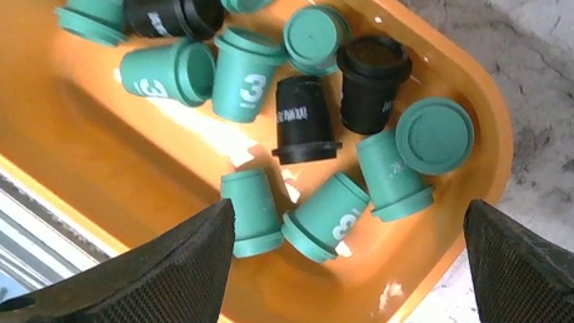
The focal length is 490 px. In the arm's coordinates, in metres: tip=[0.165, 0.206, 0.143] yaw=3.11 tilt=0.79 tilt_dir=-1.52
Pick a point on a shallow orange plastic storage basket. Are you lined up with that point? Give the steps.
Shallow orange plastic storage basket: pixel (126, 165)
Going straight down, the gripper lands at: (363, 174)
Gap right in the image ~ -0.134 m
Gap up in the image ~ 0.002 m
Image right, in the arm's axes = (cos(yaw), sin(yaw)) = (cos(3.11), sin(3.11)) = (-1.000, 0.032)
Image up, in the arm's axes = (-sin(yaw), cos(yaw)) = (-0.032, -1.000)
Move = gap right * image right + gap up * image up = -0.134 * (-1.000, 0.032) + 0.002 * (-0.032, -1.000) = (0.134, -0.006) m
Target = tip + move = (0.165, 0.206) + (0.134, -0.006) = (0.299, 0.200) m
Length of the move = sqrt(0.134**2 + (-0.006)**2) = 0.134 m
Lined up (within 0.02 m)? 0.134 >= 0.02, so no
